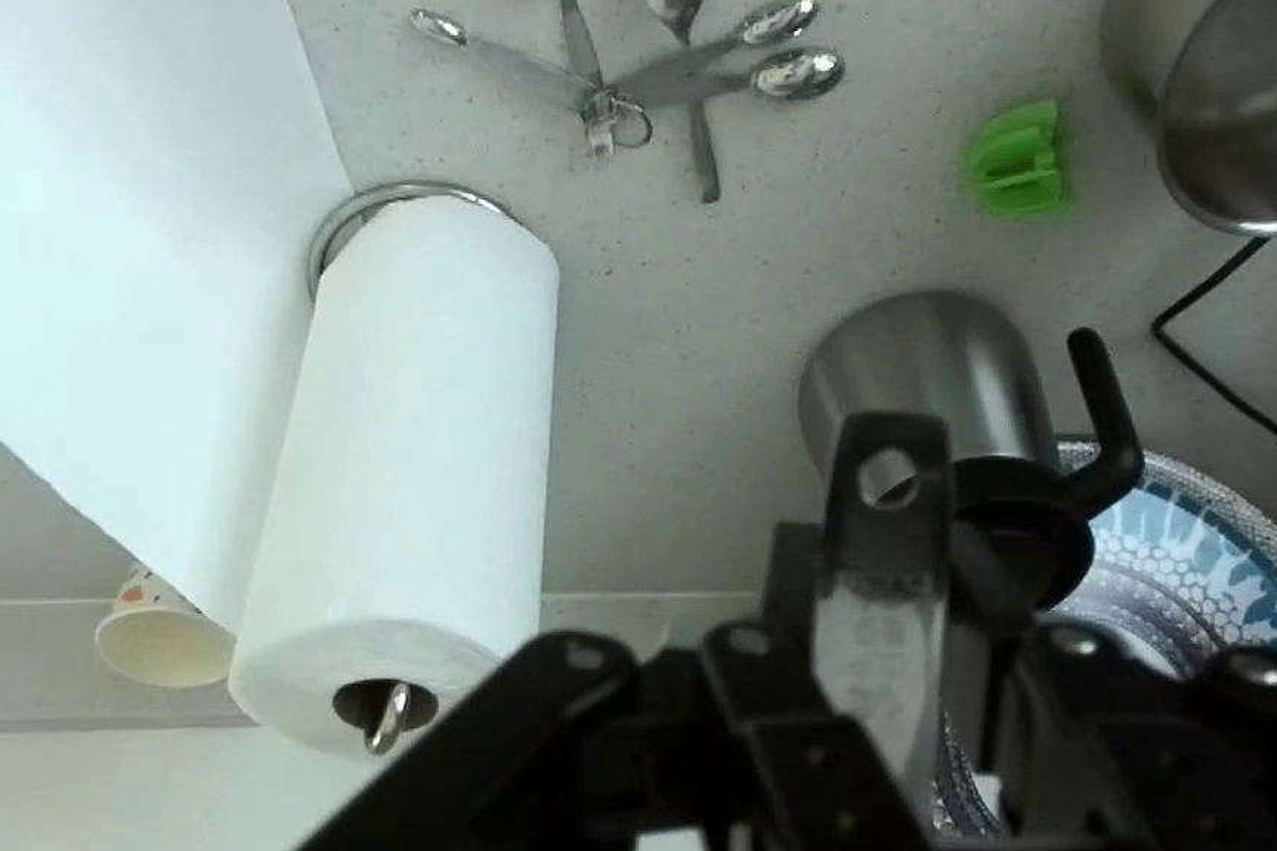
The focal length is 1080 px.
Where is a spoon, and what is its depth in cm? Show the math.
Position in the image: (798, 73)
Endpoints: (636, 101), (845, 66)
Size in pixels = sqrt((845 - 636)^2 + (101 - 66)^2) = 212 px
True size ≈ 10.9 cm
Depth = focal length * true size / size in pixels = 1080 * 10.9 / 212 = 55.5 cm
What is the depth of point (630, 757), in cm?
11.7
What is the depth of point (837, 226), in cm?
64.1
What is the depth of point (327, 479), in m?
0.463
